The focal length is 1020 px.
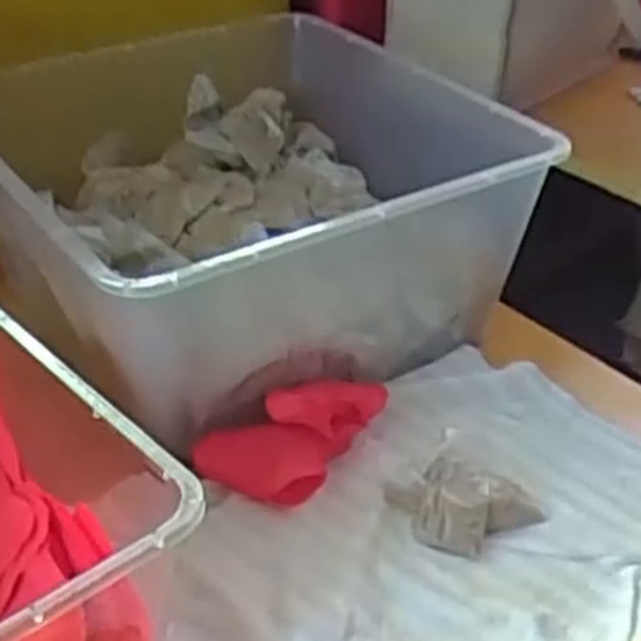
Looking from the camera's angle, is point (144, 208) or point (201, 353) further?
point (144, 208)

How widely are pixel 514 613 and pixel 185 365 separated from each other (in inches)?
8.38

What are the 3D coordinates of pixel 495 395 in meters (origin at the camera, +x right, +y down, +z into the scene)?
(0.105, 0.045, 0.616)

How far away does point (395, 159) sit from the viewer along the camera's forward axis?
80.7 centimetres

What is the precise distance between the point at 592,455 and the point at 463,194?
0.552 ft

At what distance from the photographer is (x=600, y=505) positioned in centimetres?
55.6

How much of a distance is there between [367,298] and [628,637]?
24.1cm

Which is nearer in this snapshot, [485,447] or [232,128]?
[485,447]

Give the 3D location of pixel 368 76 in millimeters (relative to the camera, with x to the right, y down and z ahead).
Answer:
(36, -181, 765)

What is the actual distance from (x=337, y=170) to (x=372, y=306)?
0.552 ft

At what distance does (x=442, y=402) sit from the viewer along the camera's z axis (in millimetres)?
612

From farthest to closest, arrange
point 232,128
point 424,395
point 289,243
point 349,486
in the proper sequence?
point 232,128
point 424,395
point 349,486
point 289,243

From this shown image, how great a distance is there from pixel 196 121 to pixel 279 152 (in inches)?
2.65

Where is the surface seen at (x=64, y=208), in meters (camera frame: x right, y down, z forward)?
(-0.172, -0.075, 0.689)

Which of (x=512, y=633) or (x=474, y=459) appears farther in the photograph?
(x=474, y=459)

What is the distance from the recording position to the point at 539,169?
586 millimetres

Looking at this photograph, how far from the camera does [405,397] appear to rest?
0.62 metres

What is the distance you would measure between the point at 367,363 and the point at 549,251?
1.05m

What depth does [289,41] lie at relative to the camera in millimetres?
793

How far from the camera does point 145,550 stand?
329 millimetres

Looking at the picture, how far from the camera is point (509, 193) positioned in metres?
0.58

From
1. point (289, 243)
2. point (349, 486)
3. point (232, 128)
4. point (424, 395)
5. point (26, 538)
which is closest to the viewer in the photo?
point (26, 538)

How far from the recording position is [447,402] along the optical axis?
613 millimetres
